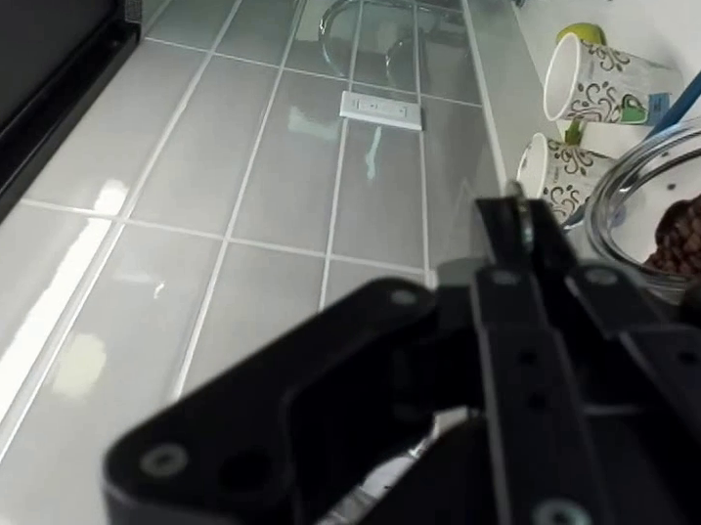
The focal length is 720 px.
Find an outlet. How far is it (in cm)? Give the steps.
Position in the image: (366, 108)
Edge pixels: (341, 103), (421, 118)
Size in pixels = √((421 - 341)² + (118 - 103)²) = 81 px
True size ≈ 11.4 cm
Depth = focal length × true size / size in pixels = 720 × 11.4 / 81 = 101.3 cm
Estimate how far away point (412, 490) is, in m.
0.083
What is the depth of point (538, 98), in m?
1.111
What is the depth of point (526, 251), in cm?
14.3
